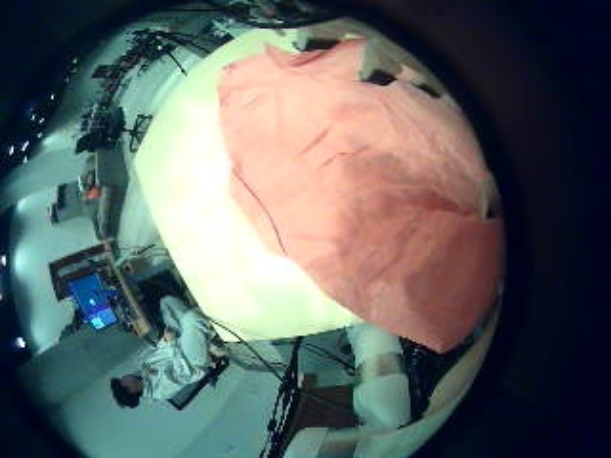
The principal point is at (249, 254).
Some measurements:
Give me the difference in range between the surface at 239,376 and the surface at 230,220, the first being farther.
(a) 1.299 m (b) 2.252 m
a
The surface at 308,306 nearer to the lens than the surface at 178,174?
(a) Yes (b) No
a
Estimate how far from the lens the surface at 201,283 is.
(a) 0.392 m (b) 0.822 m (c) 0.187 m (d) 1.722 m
a
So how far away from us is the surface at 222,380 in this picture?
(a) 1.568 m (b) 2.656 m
a
